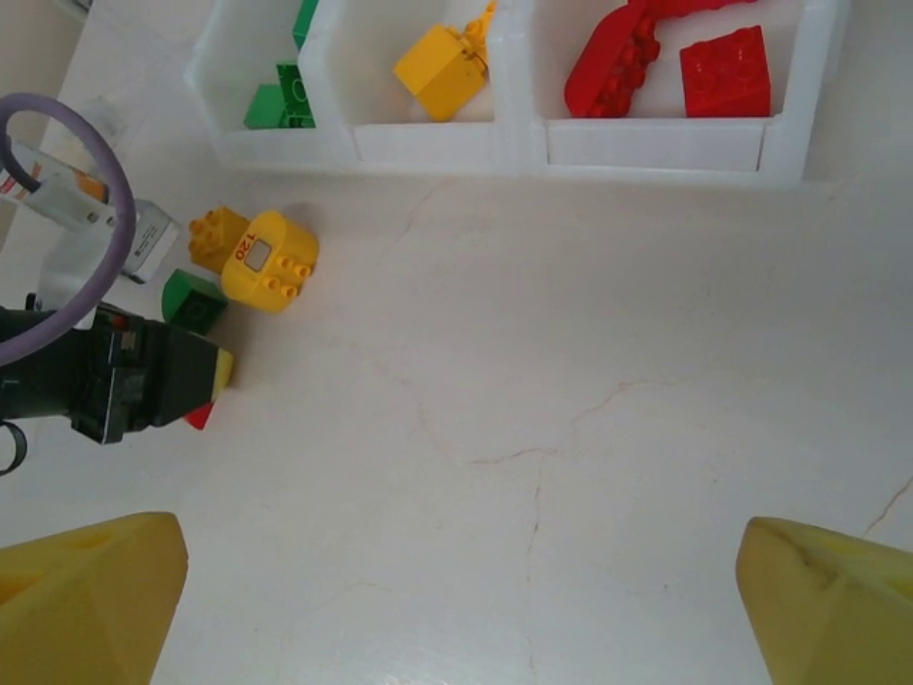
I need to know whether the yellow lego at (271, 263) is less than 60 cm from the hand's fingertips.
A) No
B) Yes
=> B
Along the gripper's forward direction, how far do the fingertips have left to the small green brick at (194, 303)?
A) 52 cm
B) 92 cm
C) 29 cm
D) 16 cm
=> C
Operator check: the small green brick at (194, 303) left or right of TCP?
A) right
B) left
=> B
